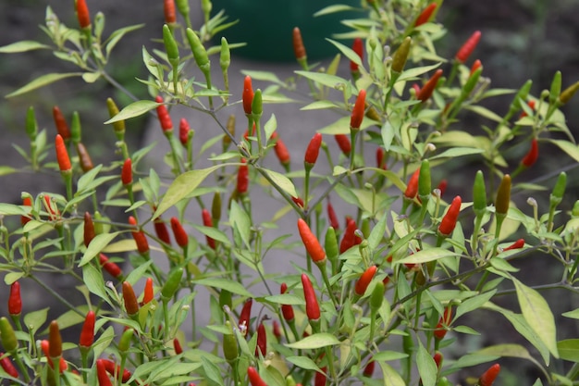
Question: how far is it the red chili pepper located at [310, 299] to the green leaf located at [537, 315]
I need it in centimetres.
Answer: Around 11.0 centimeters.

Question: Estimate depth: the red chili pepper located at [310, 299]. I need it in centimetres.
Answer: Looks like 60.4 centimeters.

Question: distance from the surface at [384, 66] to the surface at [180, 96], in centimetres?
Answer: I'd say 12.0 centimeters.

